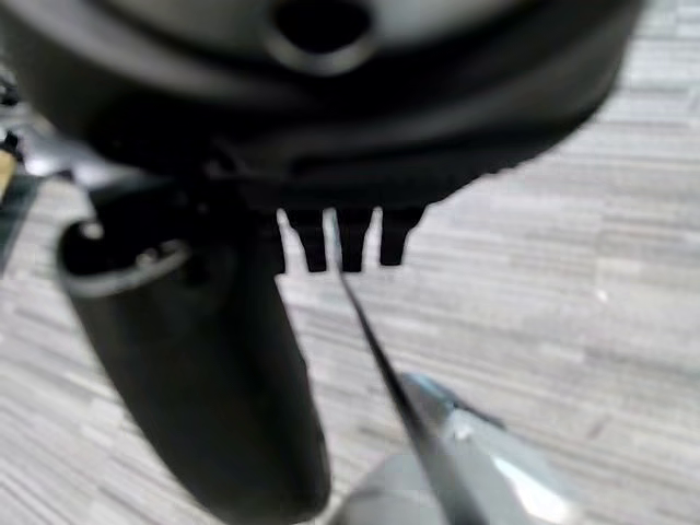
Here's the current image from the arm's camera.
viewer distance to the spot at pixel (68, 360): 37.2 inches
farther one between the spot at pixel (384, 220) and the spot at pixel (609, 195): the spot at pixel (609, 195)
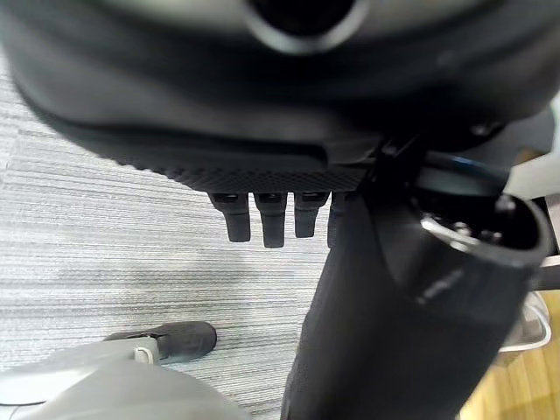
viewer distance to the spot at pixel (279, 255): 22.8 inches
farther one between the spot at pixel (335, 181) and the spot at pixel (545, 400): the spot at pixel (545, 400)
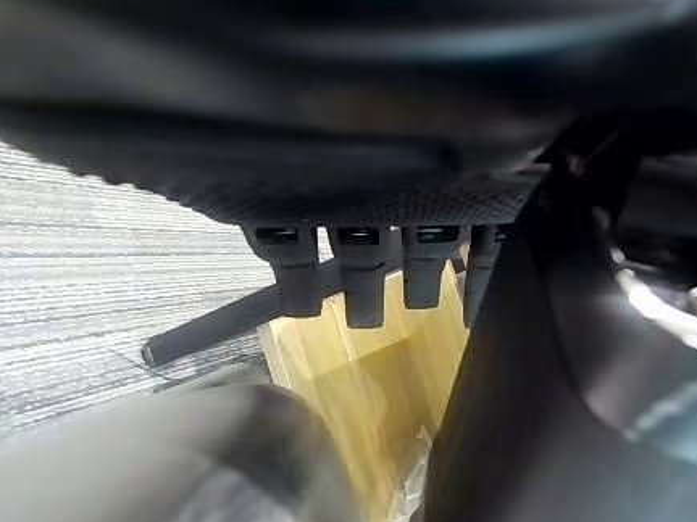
viewer distance to the spot at pixel (426, 511): 3.1 inches
farther one between the spot at pixel (383, 250) and the spot at pixel (133, 152): the spot at pixel (383, 250)
